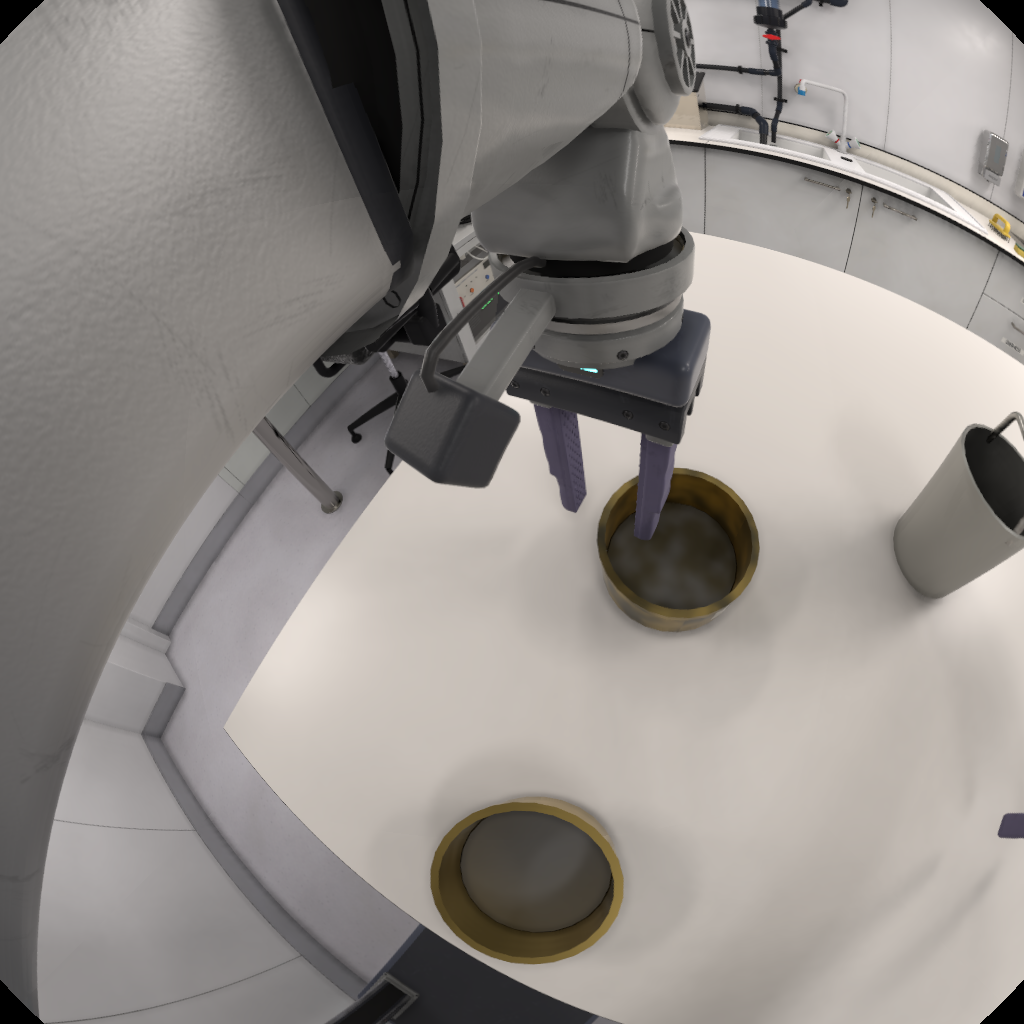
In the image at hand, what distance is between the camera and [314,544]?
1.551m

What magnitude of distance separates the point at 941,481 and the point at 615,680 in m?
0.266

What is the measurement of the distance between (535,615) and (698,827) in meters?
0.182

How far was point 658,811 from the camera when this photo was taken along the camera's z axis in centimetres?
19.6

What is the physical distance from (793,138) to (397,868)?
2.478 m

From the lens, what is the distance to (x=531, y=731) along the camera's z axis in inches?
9.47

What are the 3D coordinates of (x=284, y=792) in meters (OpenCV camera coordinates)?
(-0.177, 0.218, 0.240)

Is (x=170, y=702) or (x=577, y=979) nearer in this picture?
(x=577, y=979)

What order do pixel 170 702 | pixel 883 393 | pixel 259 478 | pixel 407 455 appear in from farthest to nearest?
pixel 259 478 > pixel 170 702 > pixel 883 393 > pixel 407 455

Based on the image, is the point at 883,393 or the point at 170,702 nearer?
the point at 883,393

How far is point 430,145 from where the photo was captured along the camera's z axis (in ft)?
0.081

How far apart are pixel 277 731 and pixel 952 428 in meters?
0.718

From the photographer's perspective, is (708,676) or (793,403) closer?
(708,676)

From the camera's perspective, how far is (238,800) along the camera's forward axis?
1038 millimetres

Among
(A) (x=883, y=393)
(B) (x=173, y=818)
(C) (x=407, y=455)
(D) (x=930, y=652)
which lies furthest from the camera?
(B) (x=173, y=818)

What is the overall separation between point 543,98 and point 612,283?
73 mm

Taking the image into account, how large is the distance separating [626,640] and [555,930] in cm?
20.2

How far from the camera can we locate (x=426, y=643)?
0.286m

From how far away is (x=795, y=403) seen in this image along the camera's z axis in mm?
324

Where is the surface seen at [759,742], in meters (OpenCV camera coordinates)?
(0.155, 0.144, 0.202)

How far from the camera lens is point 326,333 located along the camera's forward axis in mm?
29

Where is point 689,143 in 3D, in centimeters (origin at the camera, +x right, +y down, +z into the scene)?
(63.4, -131.6, 98.3)

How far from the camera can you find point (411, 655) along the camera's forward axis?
284 millimetres
